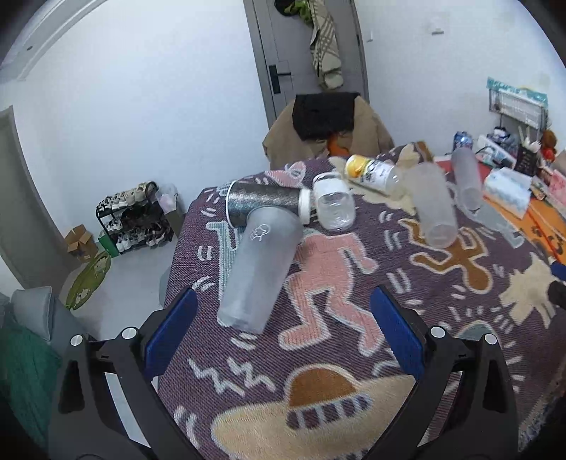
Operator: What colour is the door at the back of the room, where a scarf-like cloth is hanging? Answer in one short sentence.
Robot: The door is grey.
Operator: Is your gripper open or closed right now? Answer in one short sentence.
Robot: My gripper is open.
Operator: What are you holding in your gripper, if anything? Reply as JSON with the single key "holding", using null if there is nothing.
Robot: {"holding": null}
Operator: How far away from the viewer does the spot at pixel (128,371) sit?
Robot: The picture puts the spot at pixel (128,371) at a depth of 4.4 centimeters.
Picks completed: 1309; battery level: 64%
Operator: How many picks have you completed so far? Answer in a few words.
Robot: 1309 picks
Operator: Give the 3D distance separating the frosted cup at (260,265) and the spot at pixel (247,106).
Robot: Going straight from the frosted cup at (260,265) to the spot at pixel (247,106) covers 153.5 centimeters.
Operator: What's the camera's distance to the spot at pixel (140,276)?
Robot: The picture puts the spot at pixel (140,276) at a depth of 141.0 centimeters.
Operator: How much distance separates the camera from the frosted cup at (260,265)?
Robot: The camera sees the frosted cup at (260,265) at a depth of 25.6 centimeters.
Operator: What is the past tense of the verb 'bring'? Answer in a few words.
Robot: Brought
